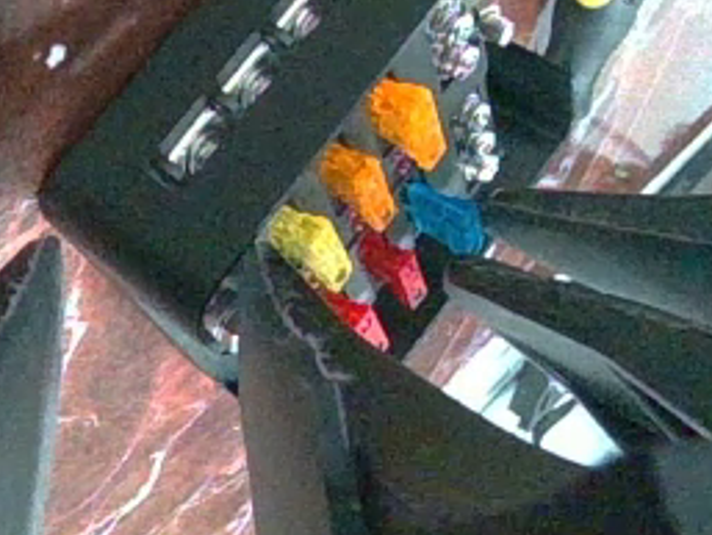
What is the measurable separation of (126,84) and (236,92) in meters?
0.02

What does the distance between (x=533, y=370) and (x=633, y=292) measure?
27.2cm

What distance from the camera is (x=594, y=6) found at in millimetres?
263

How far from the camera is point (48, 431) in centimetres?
14.8

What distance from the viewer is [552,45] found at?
10.85 inches

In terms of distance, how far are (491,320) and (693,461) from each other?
0.16m

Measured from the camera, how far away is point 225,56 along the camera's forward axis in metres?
0.15

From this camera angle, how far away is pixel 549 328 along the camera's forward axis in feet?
0.58

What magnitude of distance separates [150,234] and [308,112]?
2.7 cm

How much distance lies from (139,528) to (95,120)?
0.12 meters

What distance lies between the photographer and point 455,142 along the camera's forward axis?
0.20 metres

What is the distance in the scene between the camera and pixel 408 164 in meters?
0.19

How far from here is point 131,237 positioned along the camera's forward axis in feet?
0.47

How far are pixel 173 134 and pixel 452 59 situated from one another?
5.3cm

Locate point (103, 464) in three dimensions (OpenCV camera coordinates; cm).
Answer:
(-4.9, 3.8, 21.3)

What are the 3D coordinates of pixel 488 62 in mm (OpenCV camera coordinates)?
(26, -42, 224)

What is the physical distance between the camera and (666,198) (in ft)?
0.56

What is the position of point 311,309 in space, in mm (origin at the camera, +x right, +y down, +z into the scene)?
(-5, 4, 117)
